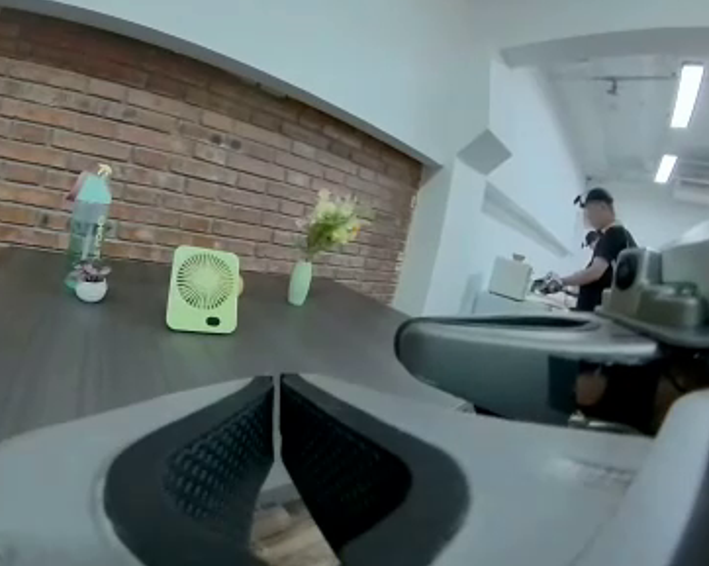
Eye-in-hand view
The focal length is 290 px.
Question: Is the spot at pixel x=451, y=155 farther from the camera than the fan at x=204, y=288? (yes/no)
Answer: yes

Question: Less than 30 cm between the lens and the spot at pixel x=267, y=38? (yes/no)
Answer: no

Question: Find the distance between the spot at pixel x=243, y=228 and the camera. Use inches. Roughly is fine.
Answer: 38

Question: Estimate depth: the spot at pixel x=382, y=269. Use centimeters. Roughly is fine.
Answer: 159

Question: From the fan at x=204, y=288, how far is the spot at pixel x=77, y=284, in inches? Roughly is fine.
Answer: 10

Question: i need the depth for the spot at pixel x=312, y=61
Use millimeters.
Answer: 822

